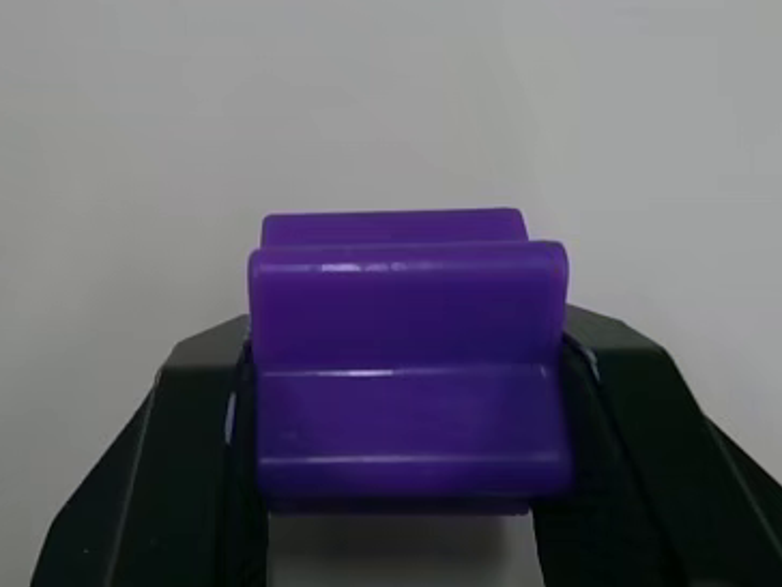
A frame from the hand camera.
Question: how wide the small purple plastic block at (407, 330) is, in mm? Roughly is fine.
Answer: 29

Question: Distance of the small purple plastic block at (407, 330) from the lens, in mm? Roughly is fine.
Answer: 80

